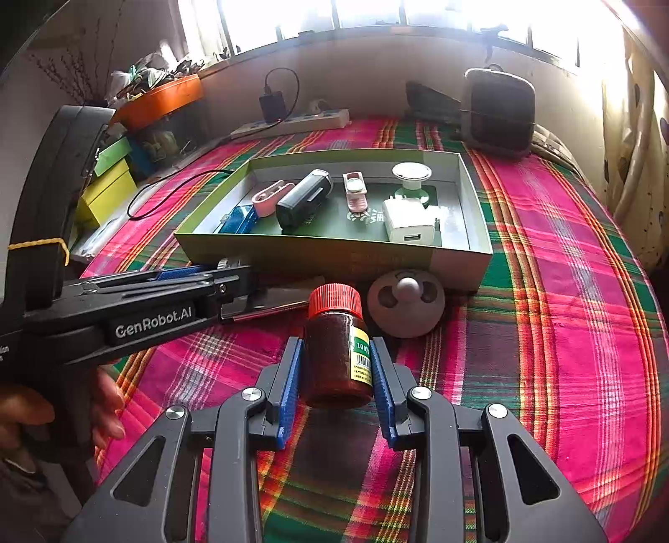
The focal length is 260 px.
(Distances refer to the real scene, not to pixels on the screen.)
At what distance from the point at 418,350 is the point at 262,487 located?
0.114m

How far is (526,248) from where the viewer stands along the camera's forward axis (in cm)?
16.9

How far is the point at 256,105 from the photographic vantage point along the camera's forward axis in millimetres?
517

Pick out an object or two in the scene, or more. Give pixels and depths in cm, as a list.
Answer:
- bottle (338, 347): 10.2 cm
- box (477, 209): 16.0 cm

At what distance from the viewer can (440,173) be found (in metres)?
0.236

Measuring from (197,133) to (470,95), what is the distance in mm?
658

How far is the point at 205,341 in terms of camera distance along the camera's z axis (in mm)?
160

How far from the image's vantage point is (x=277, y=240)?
6.45 inches

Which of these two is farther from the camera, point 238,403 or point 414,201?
point 414,201

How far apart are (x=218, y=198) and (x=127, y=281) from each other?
0.469 ft

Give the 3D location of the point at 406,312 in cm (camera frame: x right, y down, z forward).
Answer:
(4.0, 1.8, 13.6)

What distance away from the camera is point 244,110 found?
20.97 inches

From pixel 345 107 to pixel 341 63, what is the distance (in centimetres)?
11.2

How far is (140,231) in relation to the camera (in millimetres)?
297

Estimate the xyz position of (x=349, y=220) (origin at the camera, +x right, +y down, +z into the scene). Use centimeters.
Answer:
(1.5, -5.2, 21.8)

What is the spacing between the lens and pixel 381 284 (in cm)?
14.7

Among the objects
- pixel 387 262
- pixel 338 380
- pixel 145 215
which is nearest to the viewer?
pixel 338 380

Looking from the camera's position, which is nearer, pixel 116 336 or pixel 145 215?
pixel 116 336
